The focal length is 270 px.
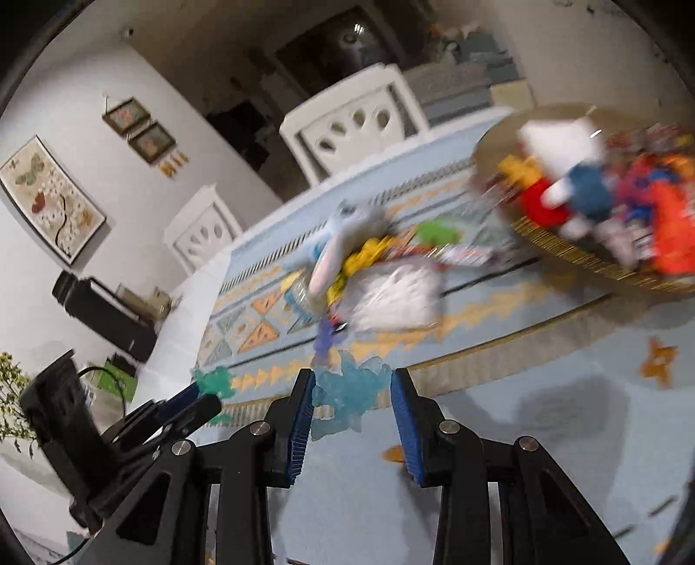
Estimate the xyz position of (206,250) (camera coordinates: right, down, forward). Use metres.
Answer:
(-0.482, -0.193, 0.801)

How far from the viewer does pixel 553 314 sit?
158mm

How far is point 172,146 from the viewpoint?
0.976 meters

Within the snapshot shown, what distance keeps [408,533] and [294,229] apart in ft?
1.544

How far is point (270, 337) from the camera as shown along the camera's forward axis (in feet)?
1.074

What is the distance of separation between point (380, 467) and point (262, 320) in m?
0.256

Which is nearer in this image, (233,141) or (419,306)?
(419,306)

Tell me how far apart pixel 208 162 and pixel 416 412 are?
1621mm

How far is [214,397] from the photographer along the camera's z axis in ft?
0.613

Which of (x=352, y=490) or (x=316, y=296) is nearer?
(x=352, y=490)

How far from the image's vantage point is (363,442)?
0.623 feet

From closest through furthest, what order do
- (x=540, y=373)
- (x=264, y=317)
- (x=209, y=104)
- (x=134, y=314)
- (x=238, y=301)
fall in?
(x=540, y=373)
(x=264, y=317)
(x=238, y=301)
(x=134, y=314)
(x=209, y=104)

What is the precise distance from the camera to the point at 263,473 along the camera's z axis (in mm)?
64

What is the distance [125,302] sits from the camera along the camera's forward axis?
64.1 centimetres

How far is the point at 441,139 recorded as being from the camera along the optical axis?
14.90 inches

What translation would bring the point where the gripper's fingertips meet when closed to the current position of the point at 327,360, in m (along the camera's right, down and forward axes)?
(-0.023, 0.014, 0.127)

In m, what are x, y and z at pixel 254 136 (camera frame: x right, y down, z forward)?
(-1.334, -2.390, 3.014)

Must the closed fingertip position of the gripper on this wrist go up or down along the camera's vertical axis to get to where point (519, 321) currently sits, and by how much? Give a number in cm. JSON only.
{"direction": "up", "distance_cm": 2.6}

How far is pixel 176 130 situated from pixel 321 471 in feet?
5.387

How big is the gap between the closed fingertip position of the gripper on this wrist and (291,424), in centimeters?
5.1

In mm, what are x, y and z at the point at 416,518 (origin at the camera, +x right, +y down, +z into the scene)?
(44, 139, 135)

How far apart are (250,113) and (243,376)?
445.6 centimetres

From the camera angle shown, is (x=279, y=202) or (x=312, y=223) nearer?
(x=312, y=223)

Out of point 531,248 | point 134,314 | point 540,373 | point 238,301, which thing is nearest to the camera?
point 540,373

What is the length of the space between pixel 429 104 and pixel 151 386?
6.726ft

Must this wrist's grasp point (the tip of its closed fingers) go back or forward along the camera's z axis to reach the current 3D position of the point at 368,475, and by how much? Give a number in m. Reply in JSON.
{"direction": "forward", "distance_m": 0.042}

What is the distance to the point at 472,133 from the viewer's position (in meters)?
0.344
